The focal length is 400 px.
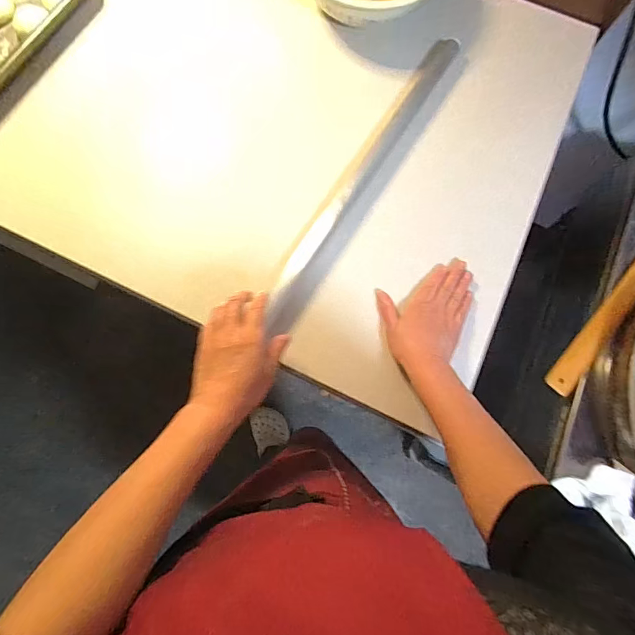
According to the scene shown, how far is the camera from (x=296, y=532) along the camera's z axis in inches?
12.12

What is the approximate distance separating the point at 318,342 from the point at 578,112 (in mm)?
828

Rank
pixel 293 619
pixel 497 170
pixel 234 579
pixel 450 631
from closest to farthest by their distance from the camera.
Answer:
pixel 450 631, pixel 293 619, pixel 234 579, pixel 497 170

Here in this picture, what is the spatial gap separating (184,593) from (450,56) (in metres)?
0.799

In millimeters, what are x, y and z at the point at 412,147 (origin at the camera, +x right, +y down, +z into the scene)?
(158, -286, 648)

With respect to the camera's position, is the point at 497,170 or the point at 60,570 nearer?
the point at 60,570

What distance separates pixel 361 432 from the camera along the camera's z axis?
4.663 feet

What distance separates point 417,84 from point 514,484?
1.971 ft

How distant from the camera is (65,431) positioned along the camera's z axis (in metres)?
1.598

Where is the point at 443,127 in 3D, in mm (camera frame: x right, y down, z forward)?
(215, -326, 663)

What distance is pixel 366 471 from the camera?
1398 millimetres

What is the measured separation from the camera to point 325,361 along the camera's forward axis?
1.844ft

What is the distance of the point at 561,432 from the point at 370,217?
462 millimetres

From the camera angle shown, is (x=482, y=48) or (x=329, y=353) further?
(x=482, y=48)

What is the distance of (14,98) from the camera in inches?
26.07

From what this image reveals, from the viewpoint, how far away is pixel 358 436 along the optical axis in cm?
141.8

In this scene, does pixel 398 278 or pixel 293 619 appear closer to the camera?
pixel 293 619

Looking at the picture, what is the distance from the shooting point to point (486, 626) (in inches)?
7.48

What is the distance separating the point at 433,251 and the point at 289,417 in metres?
0.917

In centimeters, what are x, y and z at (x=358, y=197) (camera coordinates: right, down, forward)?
(6.4, -18.9, 60.9)

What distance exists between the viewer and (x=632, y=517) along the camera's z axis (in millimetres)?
617

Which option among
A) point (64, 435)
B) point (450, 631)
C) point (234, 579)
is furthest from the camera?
point (64, 435)

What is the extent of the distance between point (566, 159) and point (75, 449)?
189.5cm
